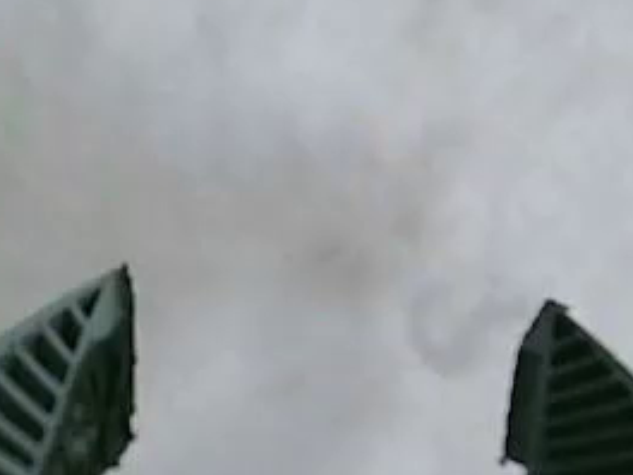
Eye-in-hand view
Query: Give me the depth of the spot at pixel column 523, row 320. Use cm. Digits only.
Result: 14.6
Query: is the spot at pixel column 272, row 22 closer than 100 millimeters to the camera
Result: No.
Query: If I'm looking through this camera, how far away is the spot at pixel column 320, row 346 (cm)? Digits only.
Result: 14.6
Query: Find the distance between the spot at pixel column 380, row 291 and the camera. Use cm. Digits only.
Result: 14.5
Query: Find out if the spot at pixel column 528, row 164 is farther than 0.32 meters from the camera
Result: No.
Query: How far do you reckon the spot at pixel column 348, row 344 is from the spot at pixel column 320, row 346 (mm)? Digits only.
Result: 4
